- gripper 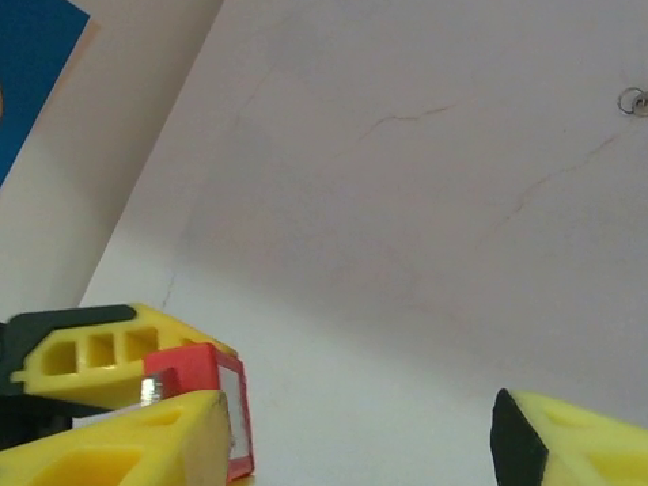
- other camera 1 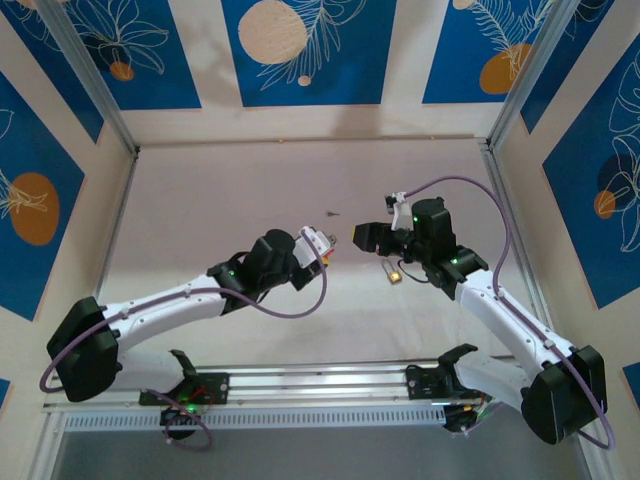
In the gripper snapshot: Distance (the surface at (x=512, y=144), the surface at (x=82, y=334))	28 cm
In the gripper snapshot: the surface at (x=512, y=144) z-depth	34 cm
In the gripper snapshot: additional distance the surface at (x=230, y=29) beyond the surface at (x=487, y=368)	41 cm
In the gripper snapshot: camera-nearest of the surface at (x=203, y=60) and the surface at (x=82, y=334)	the surface at (x=82, y=334)
